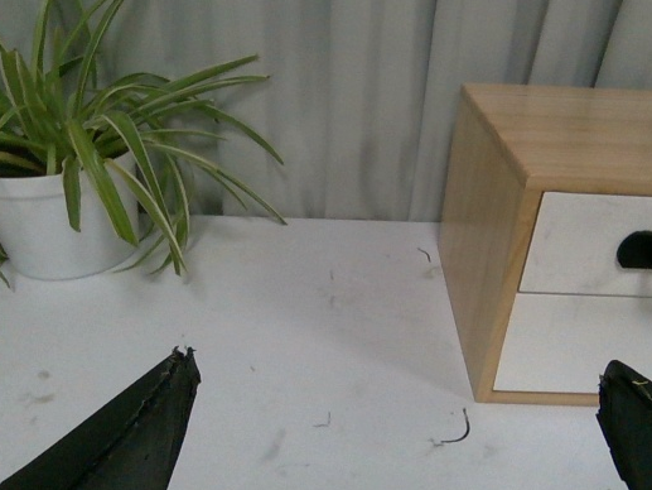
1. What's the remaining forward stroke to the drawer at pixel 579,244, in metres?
0.223 m
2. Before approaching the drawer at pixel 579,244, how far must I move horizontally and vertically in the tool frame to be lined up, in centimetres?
right 15.3 cm; down 10.0 cm
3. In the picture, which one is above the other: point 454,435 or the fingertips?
the fingertips
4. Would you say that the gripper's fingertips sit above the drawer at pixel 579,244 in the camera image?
no
